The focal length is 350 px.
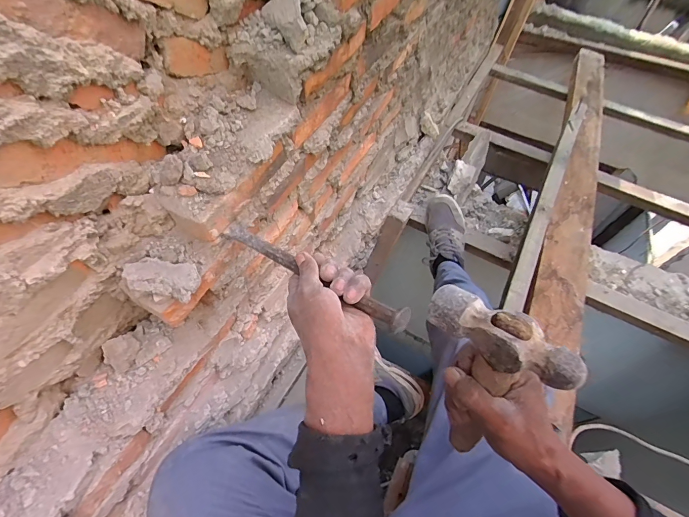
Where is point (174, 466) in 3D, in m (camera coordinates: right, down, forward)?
(-0.221, 0.271, 0.462)

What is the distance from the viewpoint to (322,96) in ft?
1.82

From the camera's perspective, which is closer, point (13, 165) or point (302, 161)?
point (13, 165)

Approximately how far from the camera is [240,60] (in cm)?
46.5

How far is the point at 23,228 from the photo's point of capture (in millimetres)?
340

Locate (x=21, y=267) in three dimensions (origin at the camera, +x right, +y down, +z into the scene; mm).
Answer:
(-315, 9, 345)

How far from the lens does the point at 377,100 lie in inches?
29.70

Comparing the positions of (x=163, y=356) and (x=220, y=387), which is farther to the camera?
(x=220, y=387)

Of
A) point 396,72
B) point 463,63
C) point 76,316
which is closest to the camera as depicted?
point 76,316

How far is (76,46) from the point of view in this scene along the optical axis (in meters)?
0.32

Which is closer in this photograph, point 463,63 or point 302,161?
point 302,161

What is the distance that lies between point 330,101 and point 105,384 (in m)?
0.53

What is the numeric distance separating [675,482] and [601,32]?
1.87m

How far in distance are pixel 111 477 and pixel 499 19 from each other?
1858mm

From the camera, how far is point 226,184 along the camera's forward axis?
1.448ft

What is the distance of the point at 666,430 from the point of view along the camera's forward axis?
44.25 inches

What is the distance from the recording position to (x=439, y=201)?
3.388 feet

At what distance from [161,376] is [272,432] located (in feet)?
0.64

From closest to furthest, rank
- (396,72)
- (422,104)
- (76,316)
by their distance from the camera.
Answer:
(76,316)
(396,72)
(422,104)

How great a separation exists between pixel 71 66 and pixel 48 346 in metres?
0.29

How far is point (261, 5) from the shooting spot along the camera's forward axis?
18.65 inches

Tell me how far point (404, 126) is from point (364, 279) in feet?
2.44

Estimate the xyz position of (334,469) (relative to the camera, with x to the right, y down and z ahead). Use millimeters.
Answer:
(-8, 169, 284)
